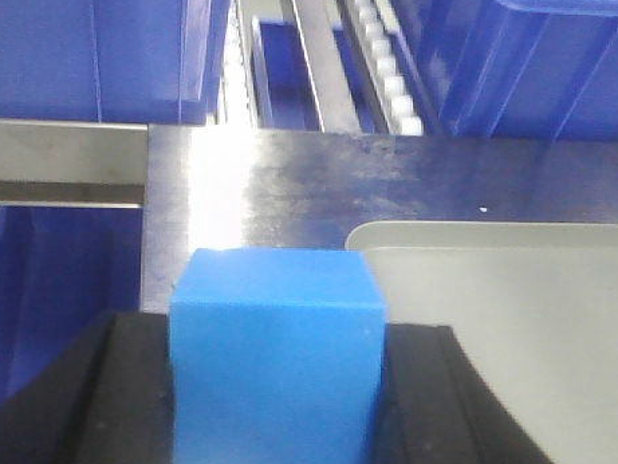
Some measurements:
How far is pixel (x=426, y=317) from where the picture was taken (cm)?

40.7

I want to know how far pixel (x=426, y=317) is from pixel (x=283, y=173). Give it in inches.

6.5

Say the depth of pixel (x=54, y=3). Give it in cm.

45.6

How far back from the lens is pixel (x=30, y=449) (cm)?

7.4

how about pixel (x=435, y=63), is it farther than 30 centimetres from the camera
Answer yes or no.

Yes

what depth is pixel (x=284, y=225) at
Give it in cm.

46.0

